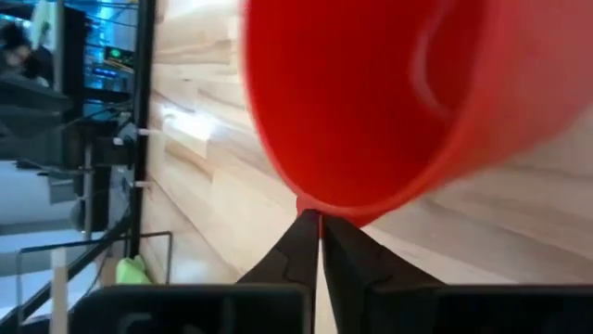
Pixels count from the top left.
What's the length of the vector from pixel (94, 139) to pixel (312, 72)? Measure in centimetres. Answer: 57.9
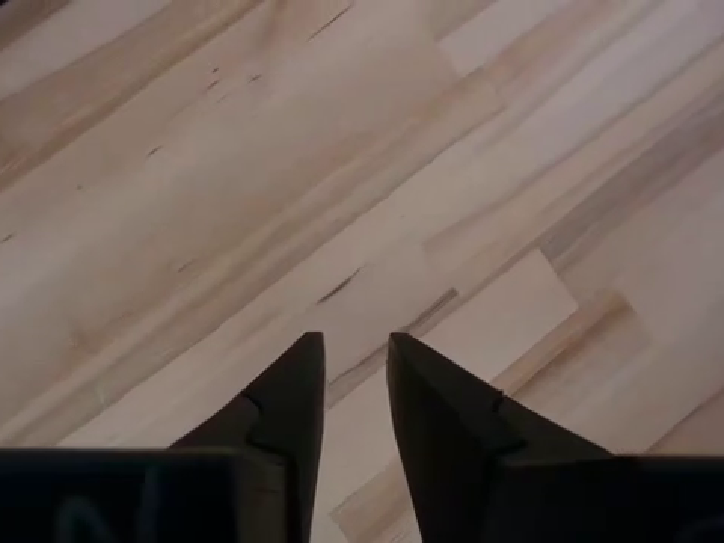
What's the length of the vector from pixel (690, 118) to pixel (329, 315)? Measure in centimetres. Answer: 23.4
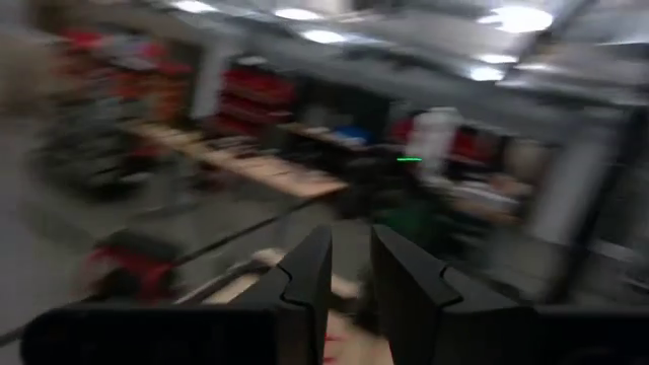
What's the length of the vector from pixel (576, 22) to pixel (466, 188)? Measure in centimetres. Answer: 214.2
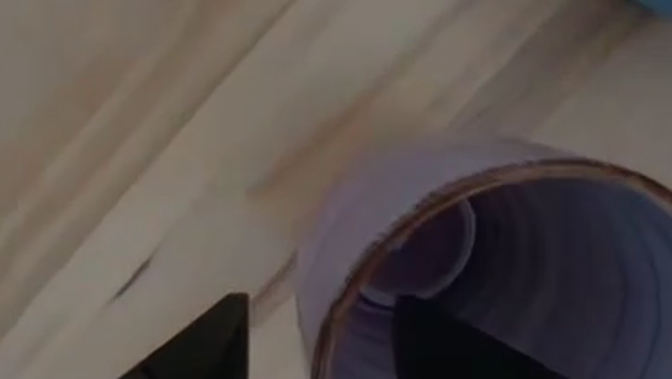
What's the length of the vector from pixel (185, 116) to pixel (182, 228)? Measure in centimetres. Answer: 4.0
